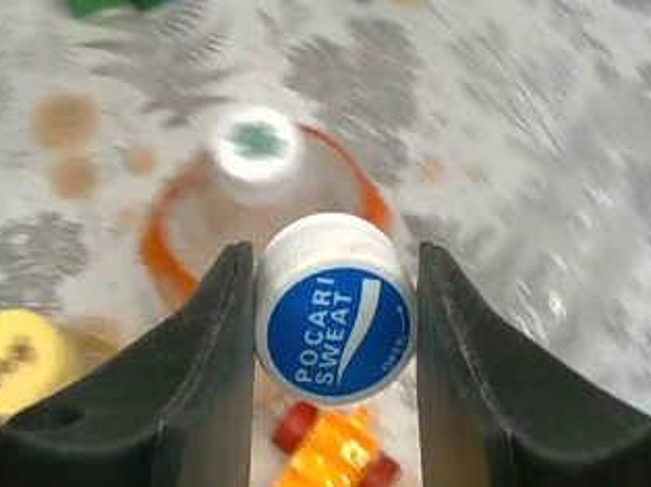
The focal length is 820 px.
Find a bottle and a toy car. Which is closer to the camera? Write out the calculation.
Bottle: pixel (264, 170), depth ≈ 26.4 cm
Toy car: pixel (338, 465), depth ≈ 39.2 cm
Comparison: 26.4 < 39.2
Closer to the camera: bottle
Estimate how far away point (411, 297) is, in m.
0.140
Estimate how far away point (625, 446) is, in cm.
4.0
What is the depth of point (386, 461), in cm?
39.0
